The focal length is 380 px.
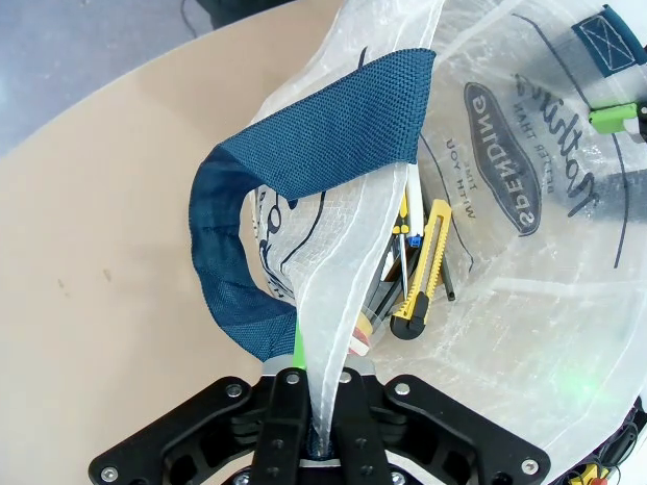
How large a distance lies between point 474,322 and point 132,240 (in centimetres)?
32.7

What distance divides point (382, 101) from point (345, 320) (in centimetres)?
6.8

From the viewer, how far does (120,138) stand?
0.35m

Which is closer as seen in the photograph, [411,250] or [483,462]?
[483,462]

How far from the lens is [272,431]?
8.5 centimetres

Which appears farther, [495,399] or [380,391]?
[495,399]

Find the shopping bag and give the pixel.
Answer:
(514, 347)

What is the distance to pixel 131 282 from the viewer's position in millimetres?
344

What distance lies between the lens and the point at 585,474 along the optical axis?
59.6 centimetres

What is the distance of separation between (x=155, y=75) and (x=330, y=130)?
1.087 ft

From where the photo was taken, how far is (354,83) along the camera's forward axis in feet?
0.37

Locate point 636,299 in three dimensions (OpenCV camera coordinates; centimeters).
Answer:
(16.9, 3.0, 15.2)

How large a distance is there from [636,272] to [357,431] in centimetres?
18.5

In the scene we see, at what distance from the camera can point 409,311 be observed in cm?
32.9

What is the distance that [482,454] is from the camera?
0.08 meters

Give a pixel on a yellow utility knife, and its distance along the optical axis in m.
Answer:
(425, 266), 0.337 m

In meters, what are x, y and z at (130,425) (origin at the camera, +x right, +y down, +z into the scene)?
(-0.207, 0.195, 0.334)

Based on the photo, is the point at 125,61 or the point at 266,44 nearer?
the point at 266,44

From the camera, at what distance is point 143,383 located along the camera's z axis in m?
0.34
